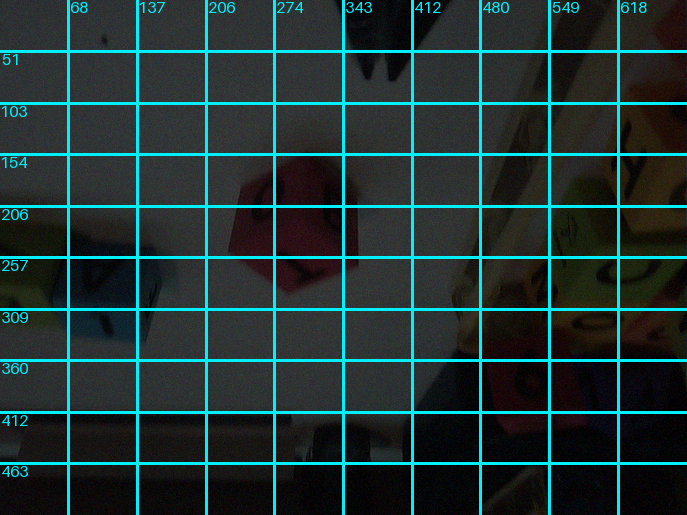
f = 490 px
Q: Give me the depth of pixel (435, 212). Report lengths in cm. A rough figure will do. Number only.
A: 31
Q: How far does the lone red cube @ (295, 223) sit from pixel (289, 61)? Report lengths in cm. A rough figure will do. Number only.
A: 7
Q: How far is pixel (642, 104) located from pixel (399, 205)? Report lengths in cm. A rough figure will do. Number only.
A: 13
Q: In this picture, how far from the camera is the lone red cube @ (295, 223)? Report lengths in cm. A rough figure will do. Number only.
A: 24
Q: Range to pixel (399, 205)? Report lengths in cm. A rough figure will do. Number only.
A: 30
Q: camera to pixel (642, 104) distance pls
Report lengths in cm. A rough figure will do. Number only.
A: 22
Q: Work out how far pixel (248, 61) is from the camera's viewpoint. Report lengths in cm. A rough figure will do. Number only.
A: 22
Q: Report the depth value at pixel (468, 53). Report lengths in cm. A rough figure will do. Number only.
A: 22
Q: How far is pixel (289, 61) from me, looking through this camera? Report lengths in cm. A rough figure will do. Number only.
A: 22
